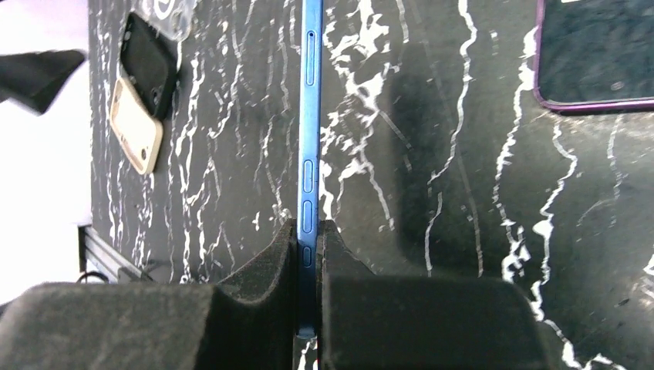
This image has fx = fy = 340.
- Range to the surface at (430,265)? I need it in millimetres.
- 190 millimetres.
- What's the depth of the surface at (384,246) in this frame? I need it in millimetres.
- 209 millimetres.
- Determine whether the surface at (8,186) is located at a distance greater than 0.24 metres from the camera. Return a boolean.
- True
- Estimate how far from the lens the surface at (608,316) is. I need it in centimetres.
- 13.9 centimetres.
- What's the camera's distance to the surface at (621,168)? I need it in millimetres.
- 134 millimetres.
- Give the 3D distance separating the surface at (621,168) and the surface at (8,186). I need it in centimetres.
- 80.2 centimetres.
